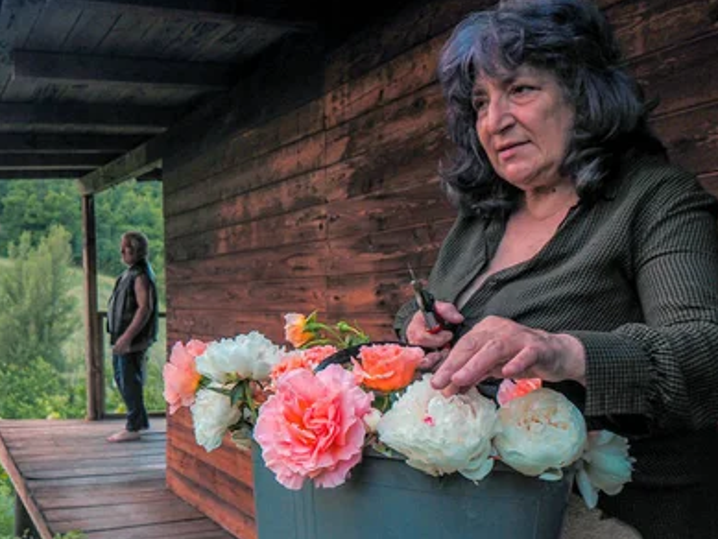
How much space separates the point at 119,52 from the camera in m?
3.15

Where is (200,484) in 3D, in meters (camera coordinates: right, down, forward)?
(-0.92, 1.24, 4.23)

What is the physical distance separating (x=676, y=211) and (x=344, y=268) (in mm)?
2058

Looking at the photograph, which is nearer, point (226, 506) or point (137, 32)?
point (137, 32)

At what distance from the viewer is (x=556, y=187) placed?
0.98 m

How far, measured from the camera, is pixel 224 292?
3942mm

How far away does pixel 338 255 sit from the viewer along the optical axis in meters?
2.87

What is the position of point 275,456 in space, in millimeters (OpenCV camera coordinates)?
(-74, 168, 660)

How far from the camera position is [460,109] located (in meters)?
1.09

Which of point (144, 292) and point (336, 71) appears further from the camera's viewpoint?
point (144, 292)

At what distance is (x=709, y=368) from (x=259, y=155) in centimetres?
302

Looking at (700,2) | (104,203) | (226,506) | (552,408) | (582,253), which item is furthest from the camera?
(104,203)

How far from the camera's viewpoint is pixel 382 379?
697 millimetres

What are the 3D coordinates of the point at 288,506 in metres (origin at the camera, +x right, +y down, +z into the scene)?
(-0.07, 0.24, 0.75)

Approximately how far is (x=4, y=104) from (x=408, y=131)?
7.89 ft

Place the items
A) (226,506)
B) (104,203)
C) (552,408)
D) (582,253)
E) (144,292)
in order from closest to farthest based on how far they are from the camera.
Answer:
(552,408) < (582,253) < (226,506) < (144,292) < (104,203)

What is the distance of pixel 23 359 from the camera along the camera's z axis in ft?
69.2

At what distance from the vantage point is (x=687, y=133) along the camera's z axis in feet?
5.40

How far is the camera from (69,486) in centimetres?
462

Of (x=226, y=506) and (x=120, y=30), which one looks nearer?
(x=120, y=30)

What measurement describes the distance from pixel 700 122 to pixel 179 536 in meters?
3.18

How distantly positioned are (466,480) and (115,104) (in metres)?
3.92

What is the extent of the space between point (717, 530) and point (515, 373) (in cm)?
39
